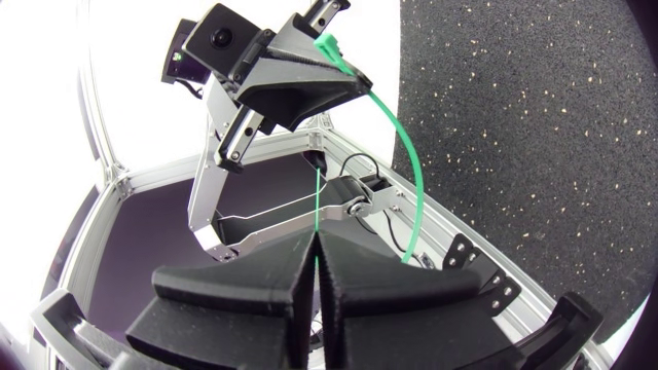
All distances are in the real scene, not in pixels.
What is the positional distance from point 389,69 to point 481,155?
26.7 centimetres

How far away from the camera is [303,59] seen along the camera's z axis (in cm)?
10.9

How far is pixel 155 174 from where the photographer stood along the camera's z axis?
62.2 centimetres

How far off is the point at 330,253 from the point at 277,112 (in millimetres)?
103

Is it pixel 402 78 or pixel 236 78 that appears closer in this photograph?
pixel 236 78

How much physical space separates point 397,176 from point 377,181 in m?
0.04

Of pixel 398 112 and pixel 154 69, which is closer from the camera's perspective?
pixel 398 112

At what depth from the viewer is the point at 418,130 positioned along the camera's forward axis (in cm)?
40.6

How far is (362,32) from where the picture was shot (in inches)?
19.09

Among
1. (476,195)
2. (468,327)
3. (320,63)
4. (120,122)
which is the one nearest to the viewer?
(468,327)

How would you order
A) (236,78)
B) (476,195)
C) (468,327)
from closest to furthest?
1. (468,327)
2. (236,78)
3. (476,195)

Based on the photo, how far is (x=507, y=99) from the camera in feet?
0.74

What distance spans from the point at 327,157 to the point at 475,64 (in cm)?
63.4

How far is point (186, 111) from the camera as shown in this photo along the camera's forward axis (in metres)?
0.62

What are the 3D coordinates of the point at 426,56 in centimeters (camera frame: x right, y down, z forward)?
(18.3, -20.1, 33.4)

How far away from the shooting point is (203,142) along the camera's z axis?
27.14 inches

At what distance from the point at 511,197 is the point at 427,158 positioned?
0.18 m

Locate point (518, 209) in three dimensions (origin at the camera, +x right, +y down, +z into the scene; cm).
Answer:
(28.4, 5.1, 24.0)

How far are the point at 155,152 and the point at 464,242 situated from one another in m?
0.85

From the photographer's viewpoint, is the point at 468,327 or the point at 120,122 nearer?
the point at 468,327

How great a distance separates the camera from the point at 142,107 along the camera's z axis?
1.784ft

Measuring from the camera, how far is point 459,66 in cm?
28.3

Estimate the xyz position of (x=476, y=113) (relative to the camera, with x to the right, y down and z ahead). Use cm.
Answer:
(23.2, -8.8, 28.1)
